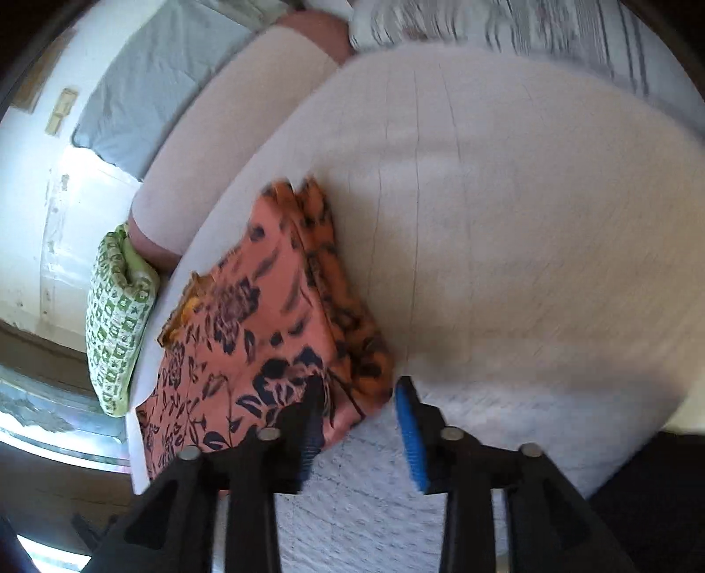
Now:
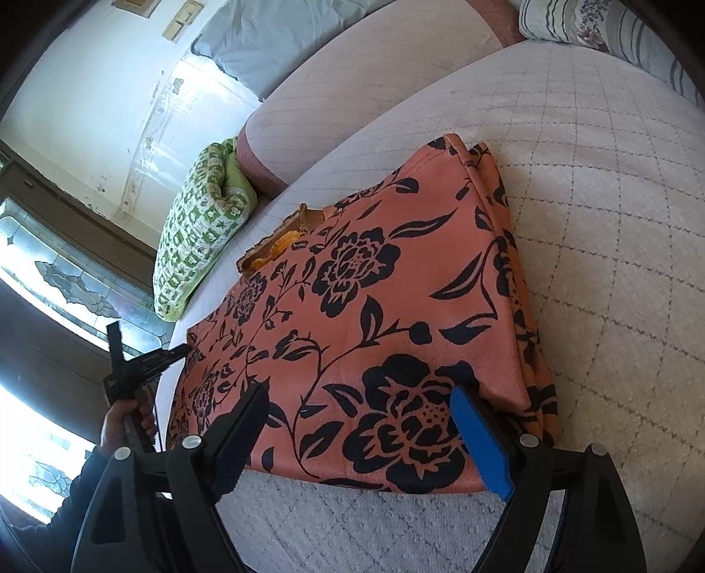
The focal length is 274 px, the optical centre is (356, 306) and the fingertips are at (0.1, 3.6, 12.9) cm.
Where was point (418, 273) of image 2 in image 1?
[270, 298]
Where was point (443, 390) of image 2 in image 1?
[301, 374]
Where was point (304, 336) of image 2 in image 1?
[217, 374]
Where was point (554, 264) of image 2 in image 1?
[370, 253]
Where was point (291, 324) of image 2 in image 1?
[208, 370]
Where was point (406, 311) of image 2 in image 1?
[267, 328]
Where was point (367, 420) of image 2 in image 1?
[269, 415]
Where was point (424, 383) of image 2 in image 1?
[287, 373]
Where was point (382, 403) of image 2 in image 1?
[271, 399]
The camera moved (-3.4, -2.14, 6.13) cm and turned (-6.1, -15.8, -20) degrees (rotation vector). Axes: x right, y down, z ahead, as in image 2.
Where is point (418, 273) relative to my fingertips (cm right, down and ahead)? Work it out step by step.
Same point in image 1: (270, 298)
Lens distortion: too large to triangulate
Depth ~ 14.3 cm
Right of the camera ~ 3.4 cm
Down from the camera ~ -1.8 cm
Offset = (right, down, depth) - fingertips = (3.4, -1.8, 14.3) - (0.1, 3.6, 12.9) = (3.3, -5.4, 1.4) cm
Would the fingertips close on that exact spot? no
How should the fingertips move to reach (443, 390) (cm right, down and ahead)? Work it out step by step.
Same point in image 1: (301, 374)
Lens distortion: too large to triangulate
Depth ~ 11.2 cm
Right of the camera ~ 3.8 cm
Down from the camera ~ 3.7 cm
Offset = (right, down, depth) - fingertips = (3.8, 3.7, 11.2) - (0.1, 3.6, 12.9) = (3.7, 0.1, -1.7) cm
Would the fingertips close on that exact spot? maybe
